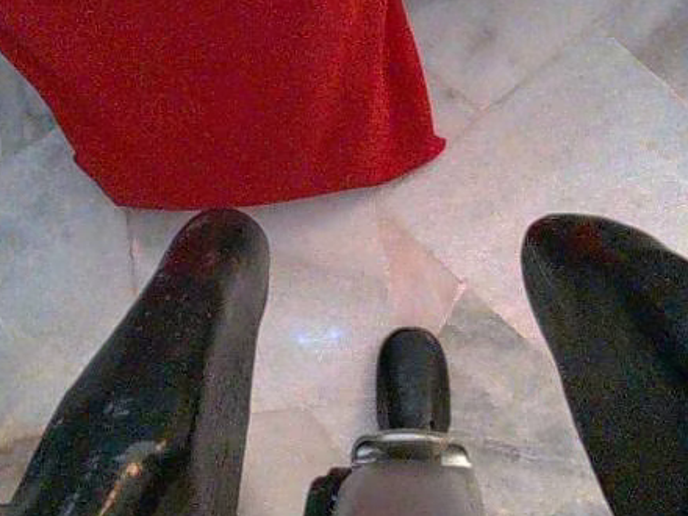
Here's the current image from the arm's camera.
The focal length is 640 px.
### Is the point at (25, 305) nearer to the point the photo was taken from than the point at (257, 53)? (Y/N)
N

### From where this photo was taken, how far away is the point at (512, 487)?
0.625 metres

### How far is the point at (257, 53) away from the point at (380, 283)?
0.288 metres

